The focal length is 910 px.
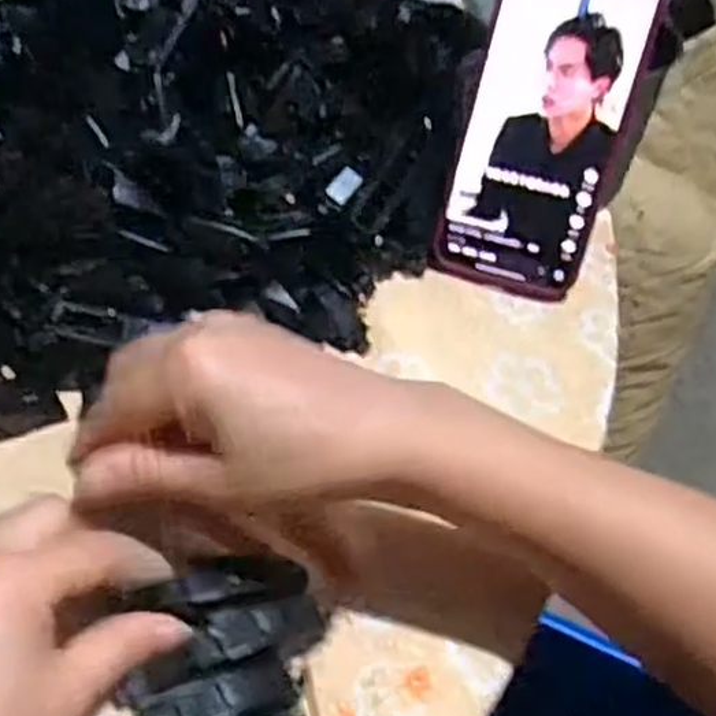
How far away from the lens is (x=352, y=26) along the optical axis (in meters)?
0.507

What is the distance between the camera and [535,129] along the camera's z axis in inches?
17.93

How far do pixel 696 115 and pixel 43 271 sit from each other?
0.754m

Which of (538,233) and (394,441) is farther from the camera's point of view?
(538,233)

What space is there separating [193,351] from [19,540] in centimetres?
8.9

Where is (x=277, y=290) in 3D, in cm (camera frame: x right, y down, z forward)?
(-3.8, -3.1, 43.3)

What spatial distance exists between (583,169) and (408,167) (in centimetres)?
8.6

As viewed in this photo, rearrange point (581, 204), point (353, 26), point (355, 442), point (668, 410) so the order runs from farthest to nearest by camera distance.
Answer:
point (668, 410)
point (353, 26)
point (581, 204)
point (355, 442)

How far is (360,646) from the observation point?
0.338 m

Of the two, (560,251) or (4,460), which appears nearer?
(4,460)

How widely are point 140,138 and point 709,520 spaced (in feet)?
1.056

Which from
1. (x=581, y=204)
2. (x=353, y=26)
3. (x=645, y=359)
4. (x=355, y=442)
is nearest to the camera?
(x=355, y=442)

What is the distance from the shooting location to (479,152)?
462 millimetres

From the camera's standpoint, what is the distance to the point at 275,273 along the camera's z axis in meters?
0.436

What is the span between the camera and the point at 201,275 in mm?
424

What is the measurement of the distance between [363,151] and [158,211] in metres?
0.114

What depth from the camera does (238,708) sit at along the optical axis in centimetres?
29.9

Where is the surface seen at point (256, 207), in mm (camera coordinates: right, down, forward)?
(-49, -72, 443)

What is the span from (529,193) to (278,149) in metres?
0.128

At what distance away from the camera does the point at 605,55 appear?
0.441 meters

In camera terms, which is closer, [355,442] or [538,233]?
[355,442]

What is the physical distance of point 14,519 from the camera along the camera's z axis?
0.312 meters

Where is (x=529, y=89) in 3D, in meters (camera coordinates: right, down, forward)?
(0.082, -0.129, 0.451)
